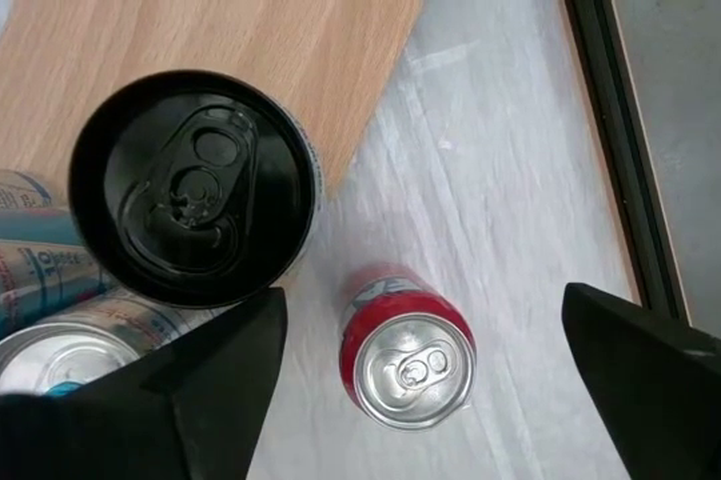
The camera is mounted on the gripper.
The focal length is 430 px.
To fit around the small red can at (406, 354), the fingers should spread 6.3 centimeters.
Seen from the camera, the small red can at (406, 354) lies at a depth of 19.1 centimeters.
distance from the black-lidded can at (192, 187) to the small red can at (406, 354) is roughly 12.2 centimeters
